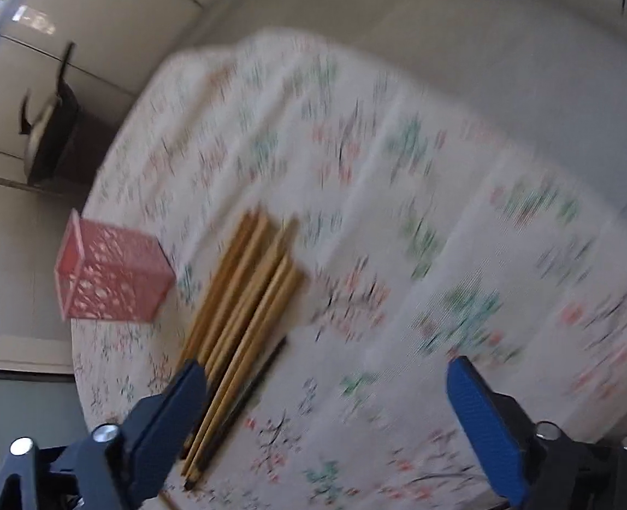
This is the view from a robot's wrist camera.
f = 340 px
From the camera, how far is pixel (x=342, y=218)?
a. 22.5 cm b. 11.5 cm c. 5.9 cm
a
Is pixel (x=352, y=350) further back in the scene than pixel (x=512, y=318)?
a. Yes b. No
a
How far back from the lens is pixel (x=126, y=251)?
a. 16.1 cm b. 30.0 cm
b
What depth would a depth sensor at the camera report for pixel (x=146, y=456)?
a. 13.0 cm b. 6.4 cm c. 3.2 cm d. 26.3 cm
b
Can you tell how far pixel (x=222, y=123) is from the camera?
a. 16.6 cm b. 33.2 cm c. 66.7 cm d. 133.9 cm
b
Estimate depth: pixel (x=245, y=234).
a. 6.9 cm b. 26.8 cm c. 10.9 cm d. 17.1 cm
b
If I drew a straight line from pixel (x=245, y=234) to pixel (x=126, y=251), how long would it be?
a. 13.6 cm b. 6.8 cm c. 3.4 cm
a
